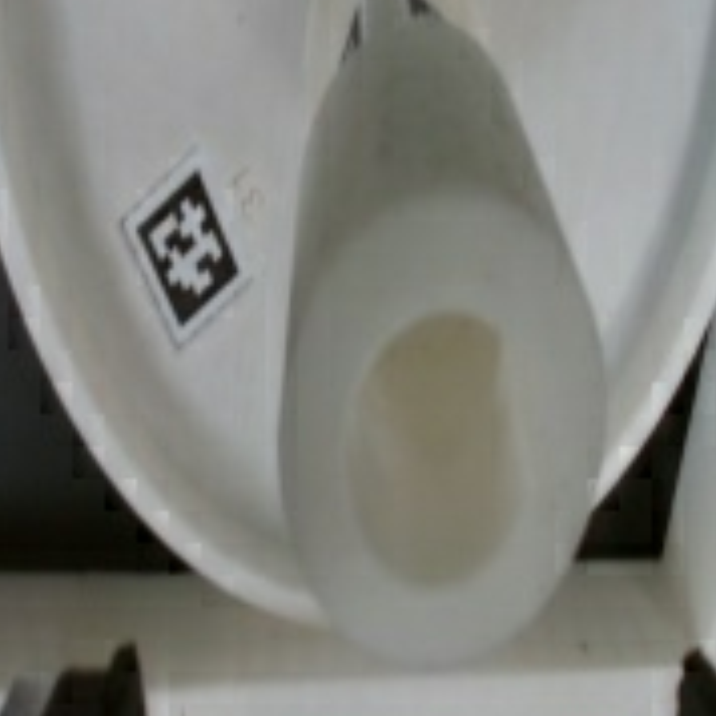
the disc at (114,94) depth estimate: 0.165 metres.
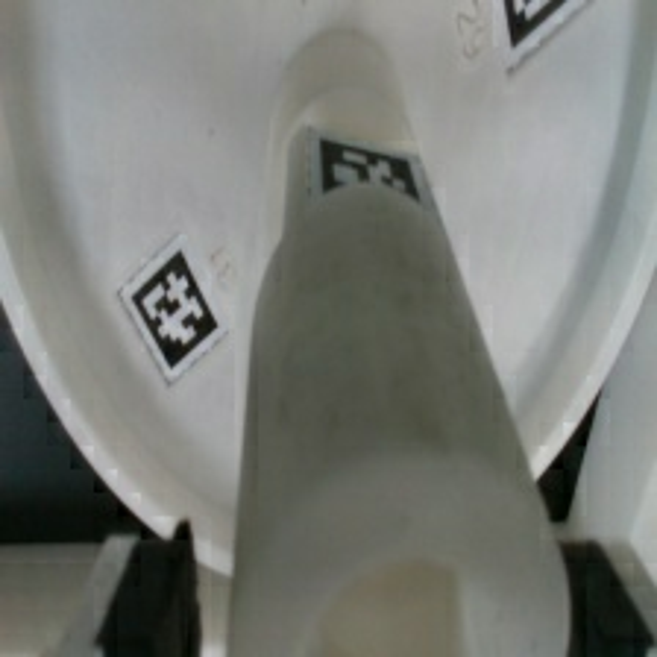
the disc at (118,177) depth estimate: 0.139 metres.
